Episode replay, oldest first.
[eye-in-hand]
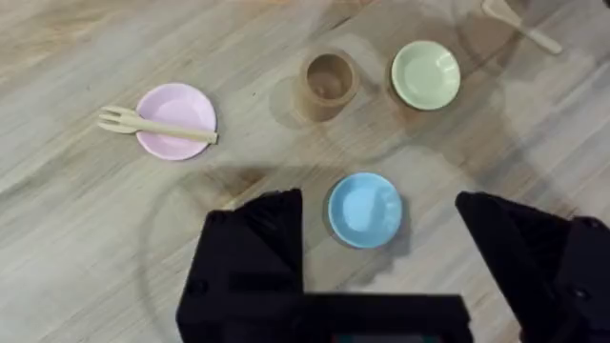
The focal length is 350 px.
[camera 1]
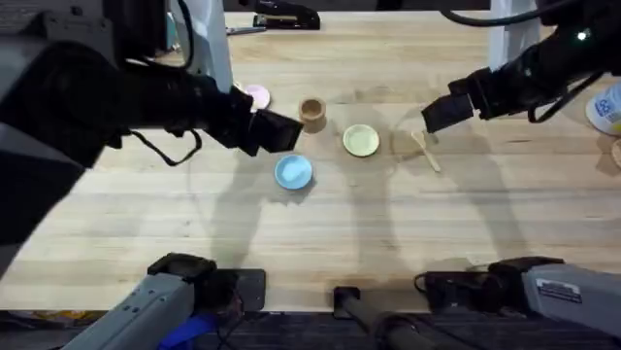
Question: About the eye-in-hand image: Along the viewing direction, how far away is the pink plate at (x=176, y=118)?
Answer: Estimated at 35.5 cm.

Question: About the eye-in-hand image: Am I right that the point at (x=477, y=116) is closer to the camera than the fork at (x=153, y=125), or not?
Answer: No.

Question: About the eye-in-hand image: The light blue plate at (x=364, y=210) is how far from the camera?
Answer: Looks like 37.0 cm.

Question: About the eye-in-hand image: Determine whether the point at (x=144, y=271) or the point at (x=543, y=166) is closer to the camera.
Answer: The point at (x=144, y=271), it seems.

